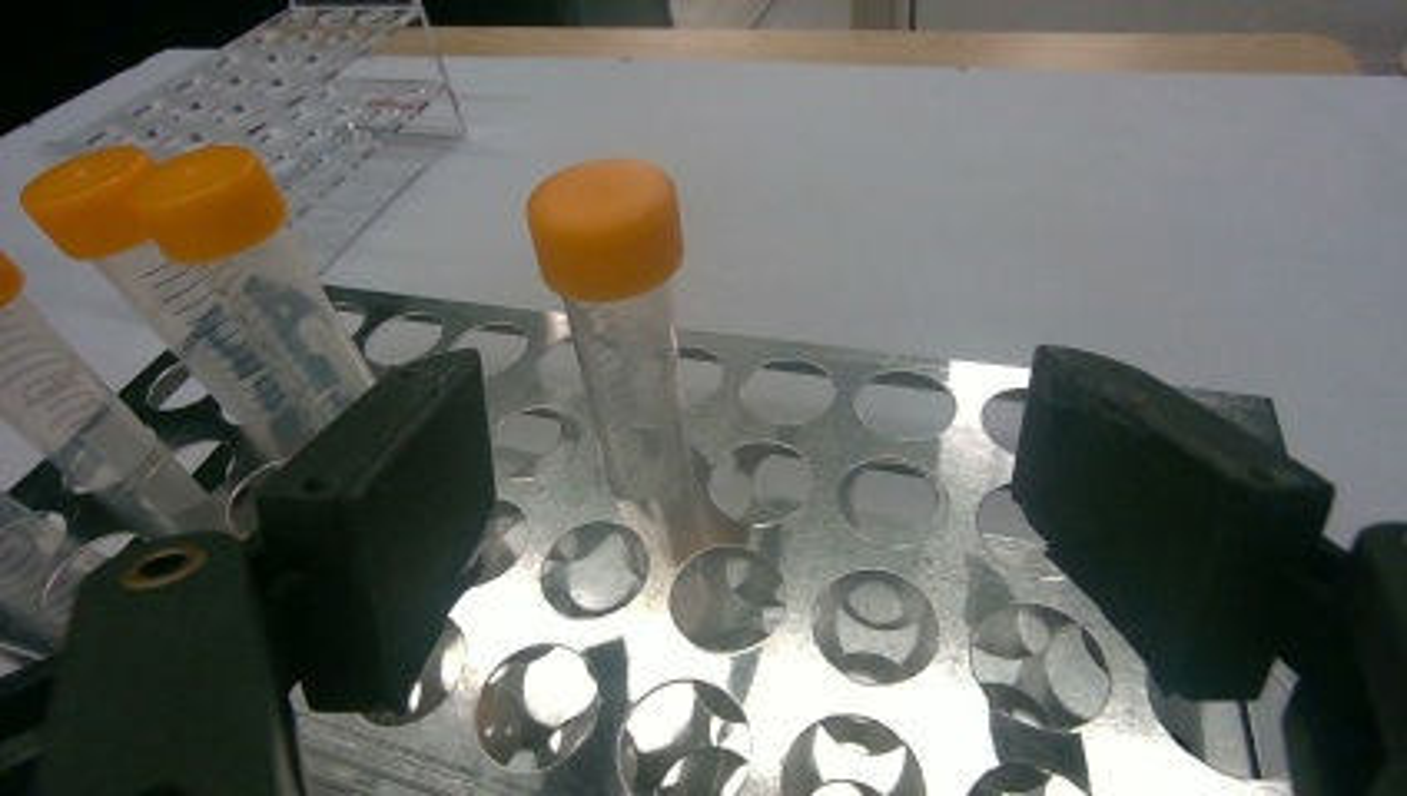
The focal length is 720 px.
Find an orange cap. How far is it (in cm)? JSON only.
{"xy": [602, 207], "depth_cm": 9.9}
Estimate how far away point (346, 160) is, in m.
0.33
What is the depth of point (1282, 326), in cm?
24.0
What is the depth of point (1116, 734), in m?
0.10
